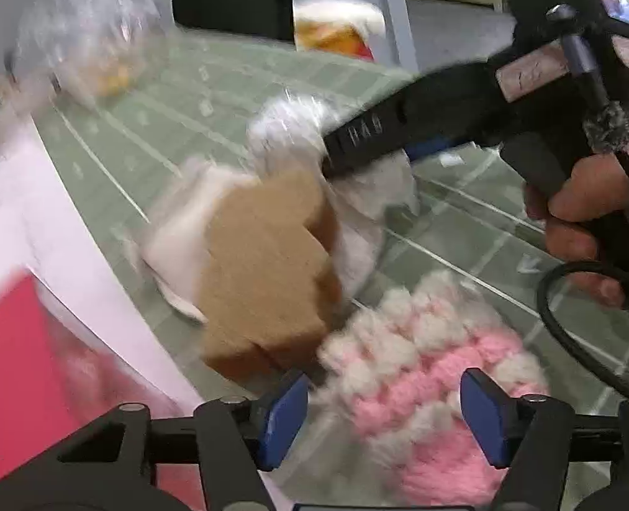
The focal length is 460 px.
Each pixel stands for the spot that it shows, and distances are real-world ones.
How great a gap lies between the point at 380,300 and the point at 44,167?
21.19 inches

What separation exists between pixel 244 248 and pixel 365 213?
2.93 inches

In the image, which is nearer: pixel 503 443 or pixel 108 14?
pixel 503 443

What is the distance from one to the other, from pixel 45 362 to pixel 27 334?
0.020m

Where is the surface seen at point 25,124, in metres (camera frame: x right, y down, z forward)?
(-0.585, -0.257, 0.764)

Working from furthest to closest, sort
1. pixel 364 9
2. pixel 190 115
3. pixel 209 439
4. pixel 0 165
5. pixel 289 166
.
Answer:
1. pixel 364 9
2. pixel 0 165
3. pixel 190 115
4. pixel 289 166
5. pixel 209 439

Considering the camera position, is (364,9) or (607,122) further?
(364,9)

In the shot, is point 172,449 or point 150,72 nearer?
point 172,449

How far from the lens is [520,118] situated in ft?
0.546

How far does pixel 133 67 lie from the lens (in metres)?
0.631

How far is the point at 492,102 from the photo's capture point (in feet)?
0.518

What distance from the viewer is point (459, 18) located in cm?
218.6

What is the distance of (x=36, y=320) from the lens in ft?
0.468

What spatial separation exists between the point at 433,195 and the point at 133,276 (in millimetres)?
223

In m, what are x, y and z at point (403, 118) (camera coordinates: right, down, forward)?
(0.035, -0.055, 0.177)

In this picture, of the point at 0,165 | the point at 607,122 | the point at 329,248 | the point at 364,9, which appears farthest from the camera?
the point at 364,9

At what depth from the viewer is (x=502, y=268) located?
0.236 metres

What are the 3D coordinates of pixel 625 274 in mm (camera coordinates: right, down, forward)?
(123, 7, 154)

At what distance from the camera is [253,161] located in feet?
0.977

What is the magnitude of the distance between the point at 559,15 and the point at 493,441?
0.406 ft

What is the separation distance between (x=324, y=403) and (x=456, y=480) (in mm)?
91

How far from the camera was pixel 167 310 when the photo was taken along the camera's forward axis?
0.970 feet

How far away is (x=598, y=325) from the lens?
0.646 feet
